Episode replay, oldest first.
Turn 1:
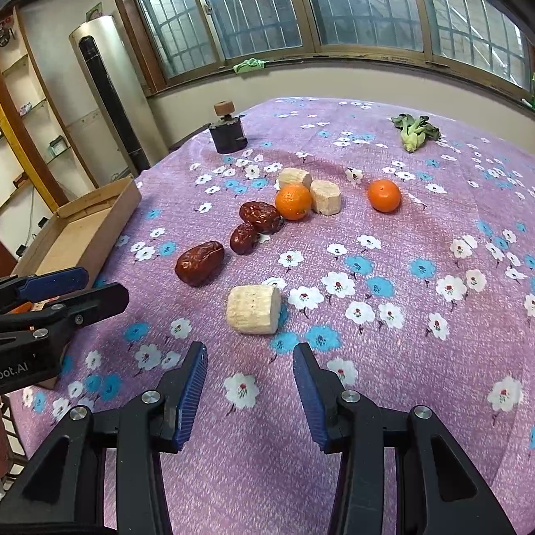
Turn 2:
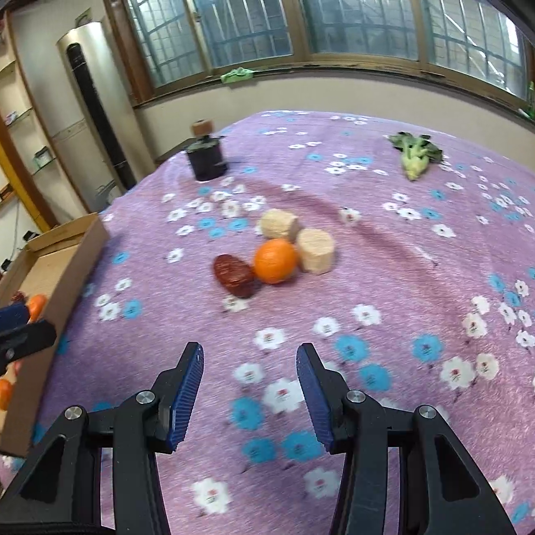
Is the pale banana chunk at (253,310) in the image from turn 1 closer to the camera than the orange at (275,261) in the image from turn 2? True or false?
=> True
